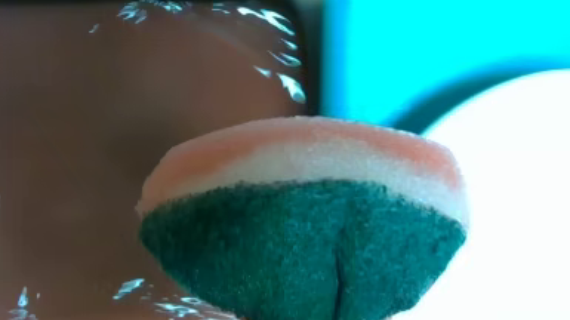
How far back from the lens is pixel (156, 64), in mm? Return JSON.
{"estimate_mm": 196}
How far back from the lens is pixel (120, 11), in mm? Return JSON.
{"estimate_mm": 190}
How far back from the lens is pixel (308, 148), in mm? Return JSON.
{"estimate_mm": 87}
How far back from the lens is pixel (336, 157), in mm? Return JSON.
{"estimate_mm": 85}
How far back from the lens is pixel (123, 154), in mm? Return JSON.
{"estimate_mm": 204}
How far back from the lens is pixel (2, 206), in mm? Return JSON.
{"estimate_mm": 204}
